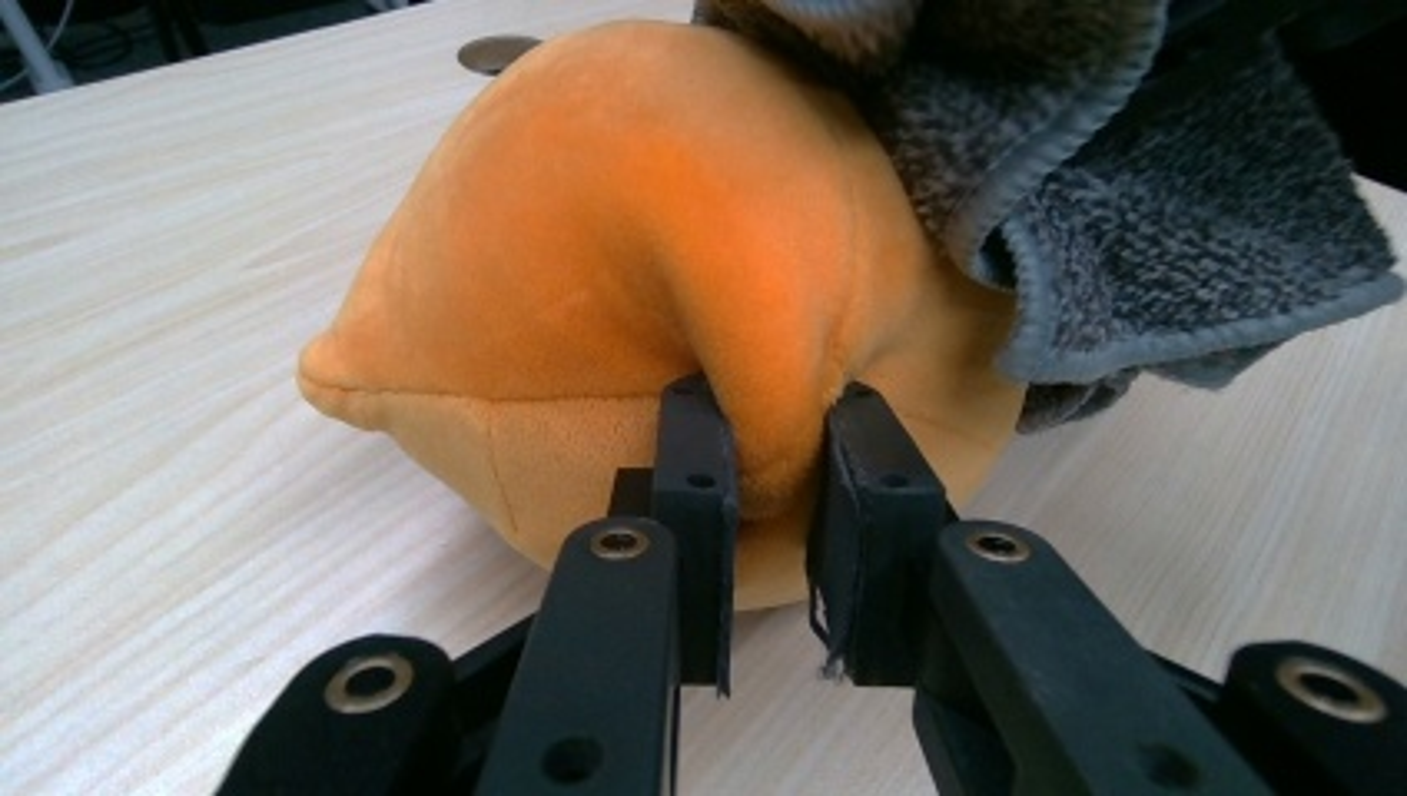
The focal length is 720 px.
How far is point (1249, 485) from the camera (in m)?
0.215
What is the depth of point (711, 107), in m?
0.088
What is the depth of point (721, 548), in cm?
7.5
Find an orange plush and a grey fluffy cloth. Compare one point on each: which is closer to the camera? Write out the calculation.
Orange plush: pixel (652, 230), depth ≈ 8.6 cm
Grey fluffy cloth: pixel (1166, 217), depth ≈ 11.5 cm
Comparison: 8.6 < 11.5
Closer: orange plush
